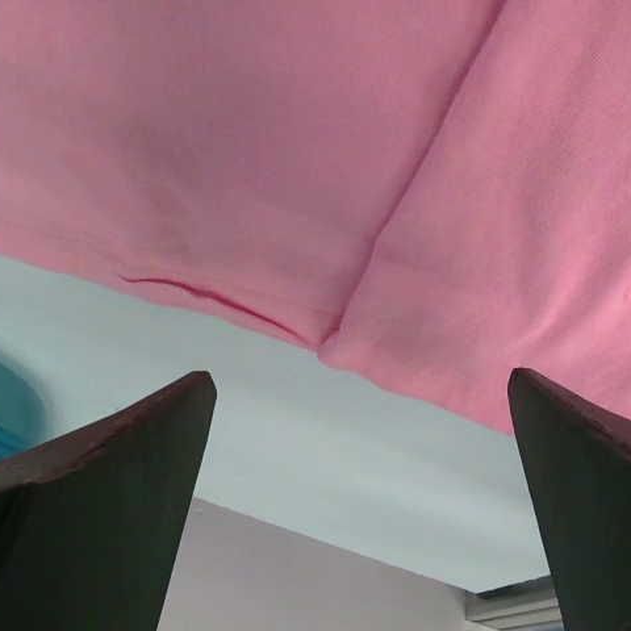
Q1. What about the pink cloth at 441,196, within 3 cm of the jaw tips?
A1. No.

